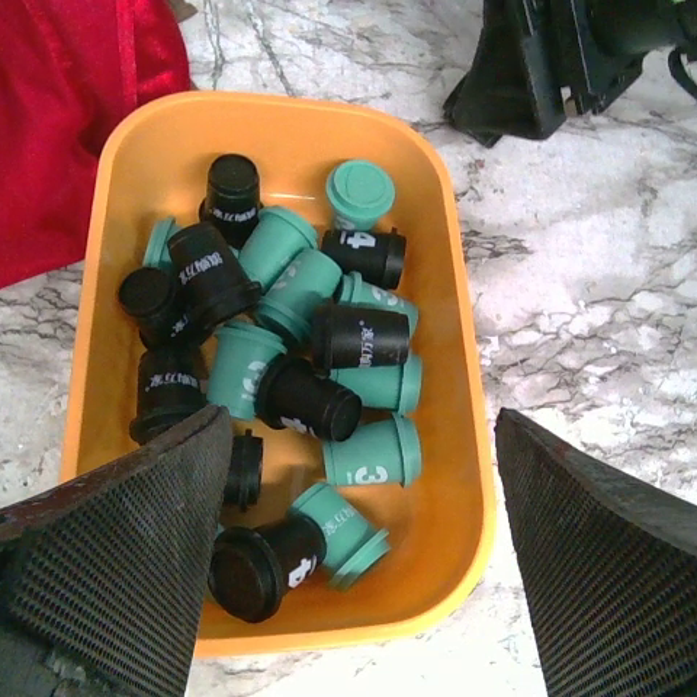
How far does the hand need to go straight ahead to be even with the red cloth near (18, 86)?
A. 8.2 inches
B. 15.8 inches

A

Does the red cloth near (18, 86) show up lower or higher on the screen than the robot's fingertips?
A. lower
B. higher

B

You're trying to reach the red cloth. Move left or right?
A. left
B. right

A

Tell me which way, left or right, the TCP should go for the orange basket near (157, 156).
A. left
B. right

A

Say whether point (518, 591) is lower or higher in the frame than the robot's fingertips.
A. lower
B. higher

A

